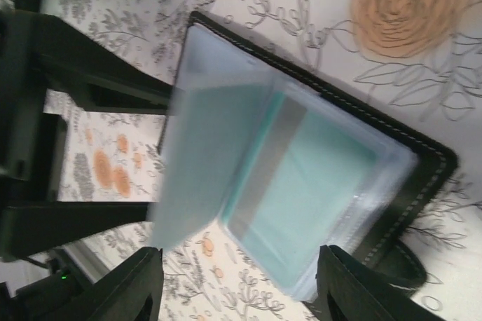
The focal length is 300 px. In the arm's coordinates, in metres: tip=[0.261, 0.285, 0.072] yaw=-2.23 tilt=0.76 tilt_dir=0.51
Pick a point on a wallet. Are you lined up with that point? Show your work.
Wallet: pixel (294, 165)
Where the gripper would land if it went straight down: (324, 215)
Offset right in the picture ≈ -0.014 m
Offset up in the picture ≈ 0.022 m
Picture right, in the arm's axes = (cos(yaw), sin(yaw)) = (cos(-2.23), sin(-2.23)) = (-0.612, -0.790)
Picture up, in the arm's axes = (-sin(yaw), cos(yaw)) = (0.790, -0.612)
Move = offset right × picture right + offset up × picture up = -0.014 × (-0.612, -0.790) + 0.022 × (0.790, -0.612) = (0.026, -0.002) m
Target = tip + move = (0.261, 0.285) + (0.026, -0.002) = (0.287, 0.283) m
Distance to move = √(0.026² + (-0.002)²) = 0.026 m
Lined up (within 0.02 m)? 0.026 ≥ 0.02, so no
